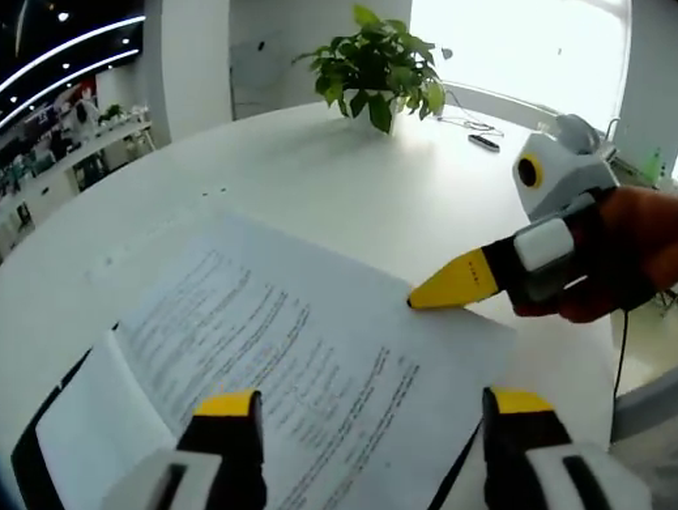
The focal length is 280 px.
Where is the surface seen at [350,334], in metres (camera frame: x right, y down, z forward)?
(0.008, 0.060, 0.205)

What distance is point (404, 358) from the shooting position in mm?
184

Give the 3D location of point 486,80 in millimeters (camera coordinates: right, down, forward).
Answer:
(1102, -1404, 1617)

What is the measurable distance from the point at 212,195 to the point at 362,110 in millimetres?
424

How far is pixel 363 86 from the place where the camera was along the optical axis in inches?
23.28

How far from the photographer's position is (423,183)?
1.466 ft

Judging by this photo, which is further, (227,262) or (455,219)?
(455,219)

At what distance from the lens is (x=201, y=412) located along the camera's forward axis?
78 mm

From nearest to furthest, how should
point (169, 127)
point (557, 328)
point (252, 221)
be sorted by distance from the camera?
point (557, 328) < point (252, 221) < point (169, 127)

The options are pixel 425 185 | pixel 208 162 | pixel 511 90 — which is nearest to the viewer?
pixel 425 185

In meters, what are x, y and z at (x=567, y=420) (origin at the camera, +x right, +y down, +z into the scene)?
(0.179, 0.133, 0.132)

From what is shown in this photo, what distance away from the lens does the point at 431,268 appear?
0.278m

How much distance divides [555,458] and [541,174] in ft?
0.600

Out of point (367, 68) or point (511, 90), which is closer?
point (367, 68)

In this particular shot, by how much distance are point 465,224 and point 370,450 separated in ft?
1.017

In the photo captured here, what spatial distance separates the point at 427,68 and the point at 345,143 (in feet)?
1.028

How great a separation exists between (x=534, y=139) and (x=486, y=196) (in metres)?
0.290

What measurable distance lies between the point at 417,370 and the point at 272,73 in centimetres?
321.9

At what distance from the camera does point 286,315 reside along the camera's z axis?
0.222 m

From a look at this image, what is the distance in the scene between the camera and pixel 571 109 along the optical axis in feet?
4.278

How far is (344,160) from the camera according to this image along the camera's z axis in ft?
1.734

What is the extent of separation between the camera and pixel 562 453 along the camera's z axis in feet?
0.147

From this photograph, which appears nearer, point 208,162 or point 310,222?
point 310,222
